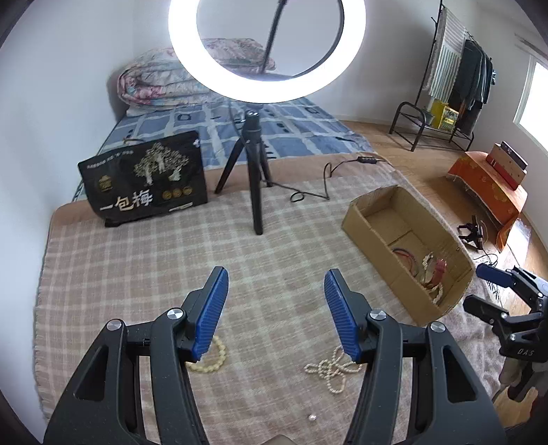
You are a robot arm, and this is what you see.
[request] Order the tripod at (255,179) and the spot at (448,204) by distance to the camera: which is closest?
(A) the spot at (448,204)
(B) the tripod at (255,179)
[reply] B
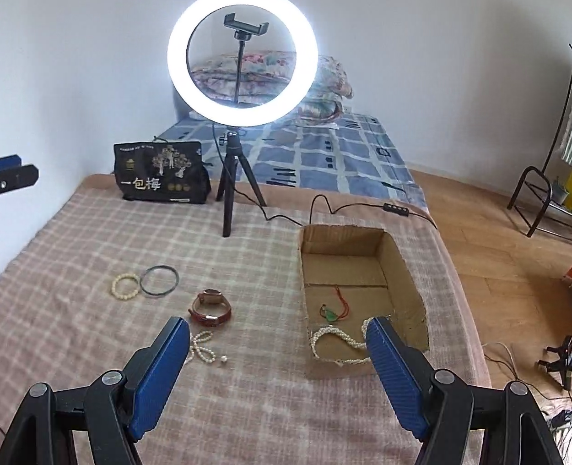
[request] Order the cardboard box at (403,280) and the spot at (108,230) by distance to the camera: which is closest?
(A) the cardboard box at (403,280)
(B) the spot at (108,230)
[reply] A
